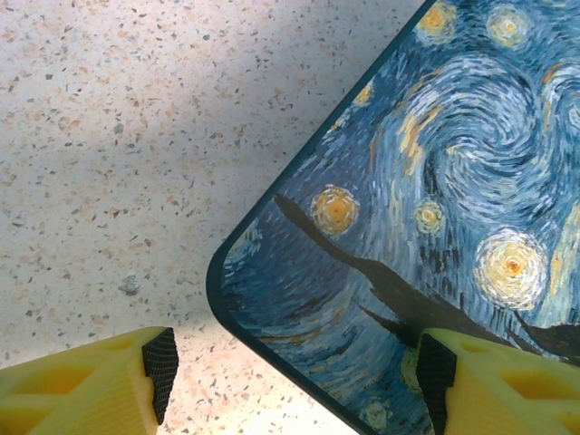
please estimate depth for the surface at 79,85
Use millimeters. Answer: 161 mm.
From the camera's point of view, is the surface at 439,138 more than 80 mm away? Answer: Yes.
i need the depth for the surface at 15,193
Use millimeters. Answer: 150 mm.
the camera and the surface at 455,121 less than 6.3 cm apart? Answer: No.
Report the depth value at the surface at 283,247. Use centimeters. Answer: 10.1 cm.
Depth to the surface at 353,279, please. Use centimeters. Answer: 10.2 cm.
